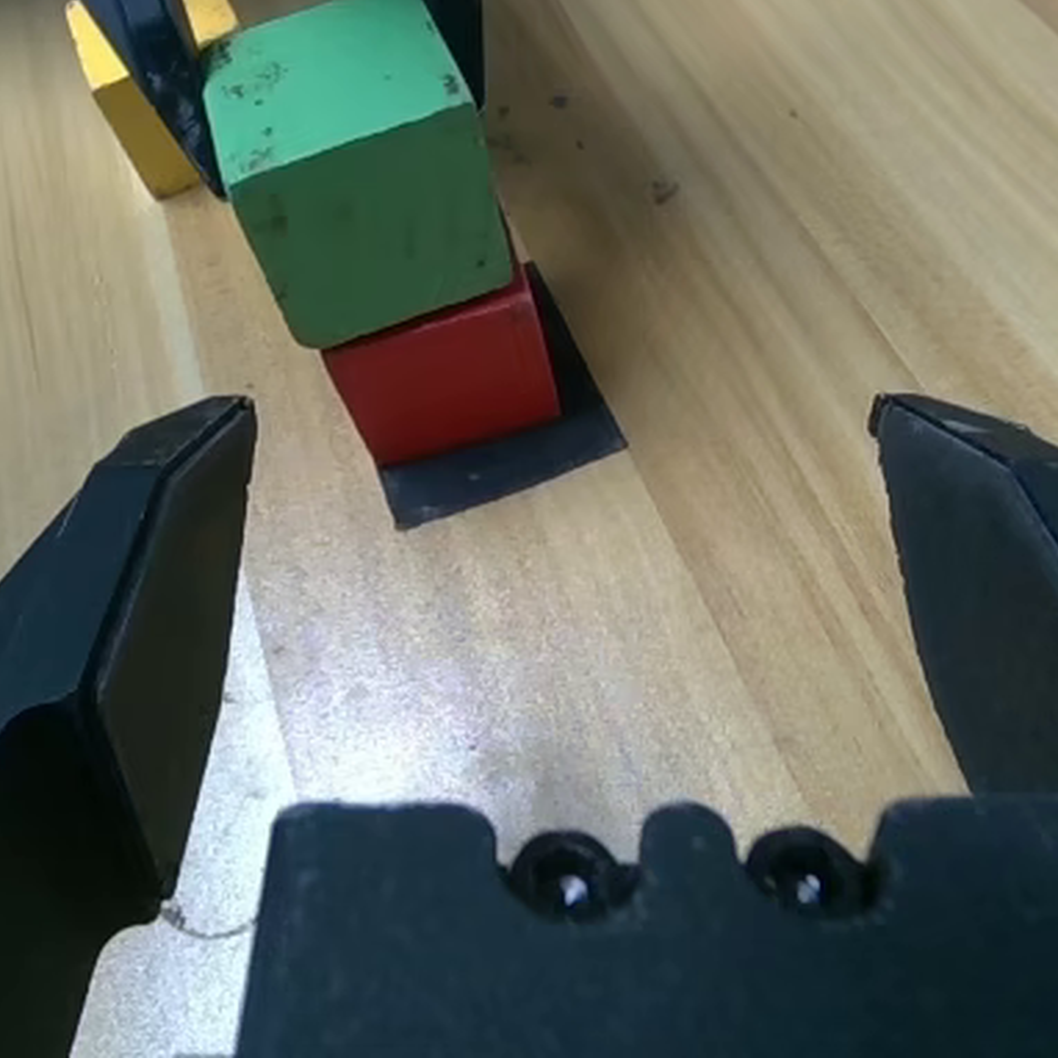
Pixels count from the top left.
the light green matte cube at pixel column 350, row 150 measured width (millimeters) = 40
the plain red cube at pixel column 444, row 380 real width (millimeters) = 40
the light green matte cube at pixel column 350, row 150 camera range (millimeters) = 168
